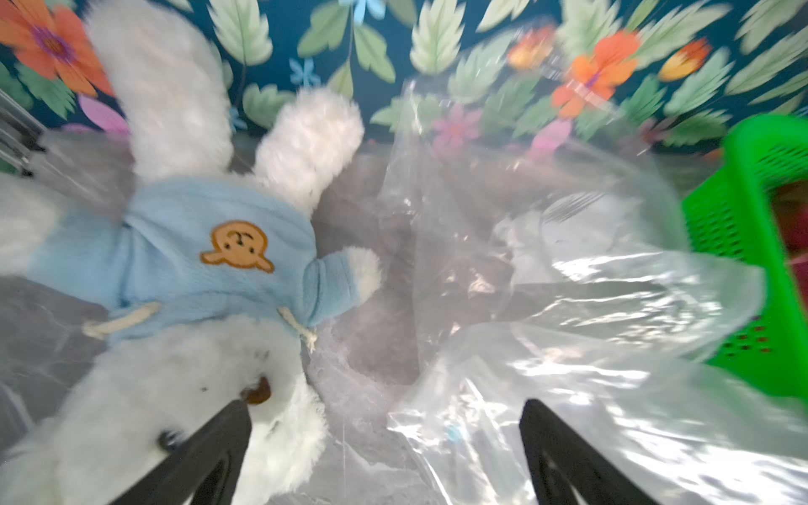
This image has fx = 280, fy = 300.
How far forward must the end effector still travel before its fingertips draw level with the blue sweater at pixel 196,261?
about 81 mm

Based on this wrist cam shot, is the blue sweater at pixel 196,261 left of where the TCP is now? True or false?
true

